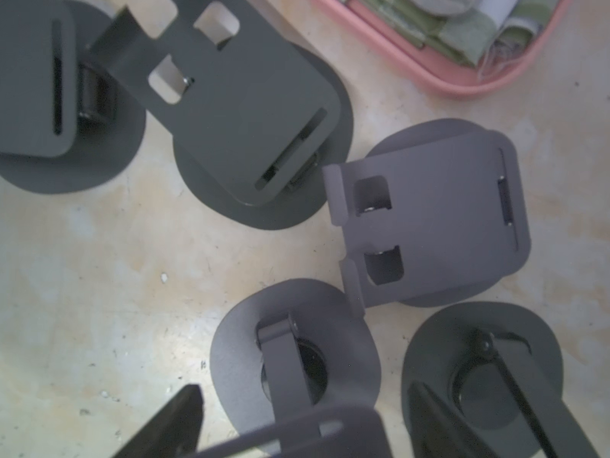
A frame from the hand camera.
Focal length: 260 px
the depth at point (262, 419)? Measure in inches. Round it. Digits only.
5

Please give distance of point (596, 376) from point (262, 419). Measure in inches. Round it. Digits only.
7

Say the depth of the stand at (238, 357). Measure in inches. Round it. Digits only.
5

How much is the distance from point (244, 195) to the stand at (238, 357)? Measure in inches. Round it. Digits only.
3

